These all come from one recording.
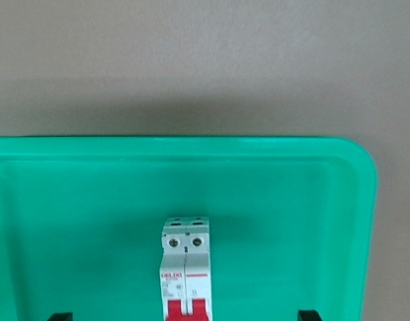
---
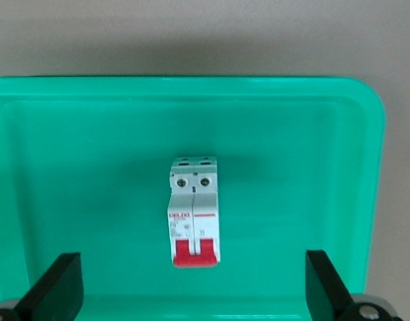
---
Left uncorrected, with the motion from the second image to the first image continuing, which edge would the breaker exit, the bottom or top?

Bottom.

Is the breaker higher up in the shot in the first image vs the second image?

No.

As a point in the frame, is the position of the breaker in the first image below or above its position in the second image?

Below.

